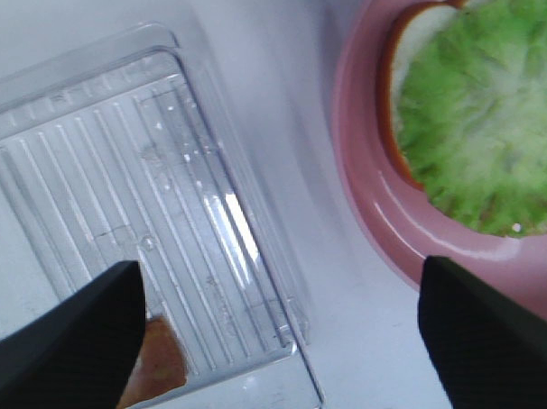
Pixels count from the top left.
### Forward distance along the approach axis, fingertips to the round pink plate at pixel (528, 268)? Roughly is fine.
Close to 11 cm.

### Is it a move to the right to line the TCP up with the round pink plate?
Yes.

